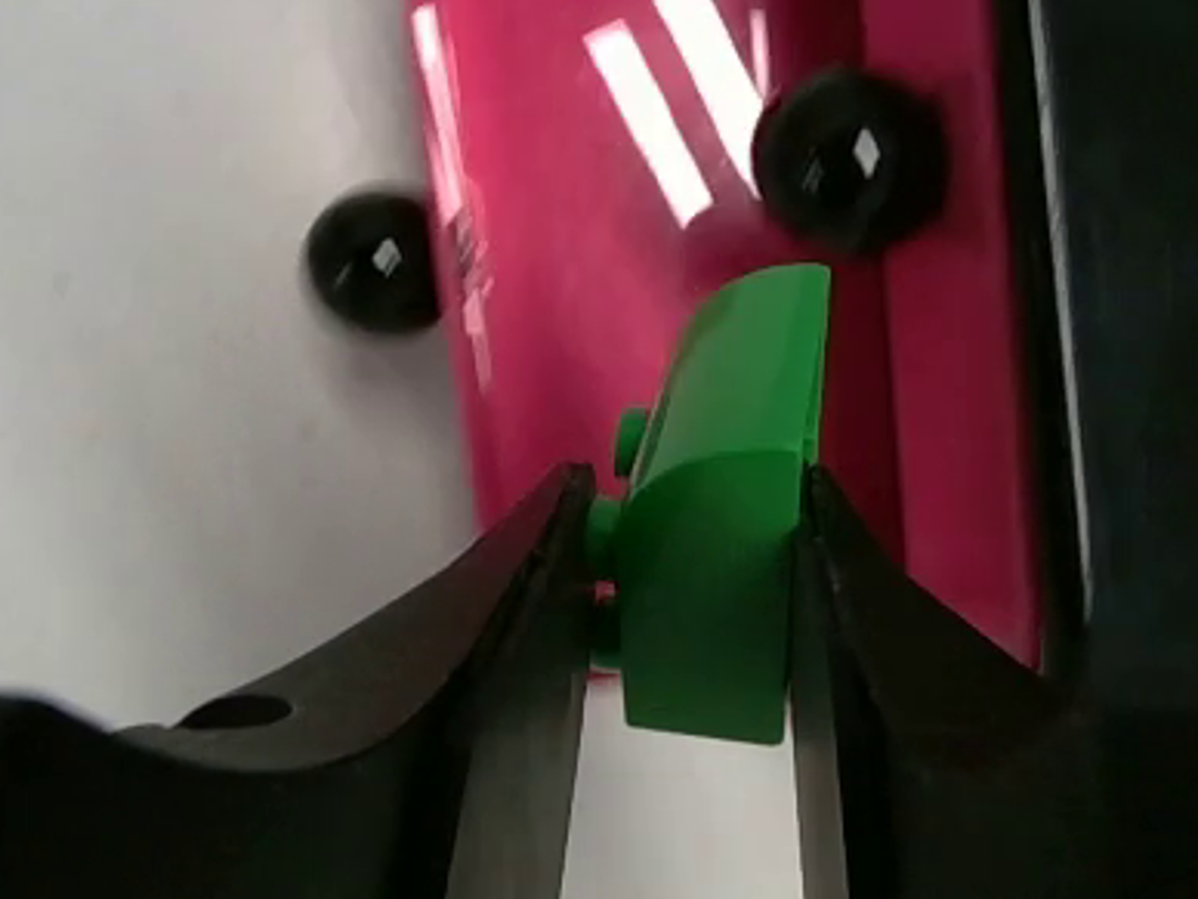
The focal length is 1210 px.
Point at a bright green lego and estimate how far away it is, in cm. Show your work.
Location: (720, 492)
Edge pixels: (631, 486), (802, 507)
Size in pixels = √((802 − 631)² + (507 − 486)²) = 172 px
Actual size ≈ 1.9 cm
Distance from the camera = focal length × actual size ÷ size in pixels = 1210 × 1.9 ÷ 172 = 13.4 cm
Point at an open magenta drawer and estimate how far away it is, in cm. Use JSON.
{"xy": [532, 1], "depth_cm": 25.2}
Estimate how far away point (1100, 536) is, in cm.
15.9
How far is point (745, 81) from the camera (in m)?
0.259
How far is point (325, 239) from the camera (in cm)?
22.9
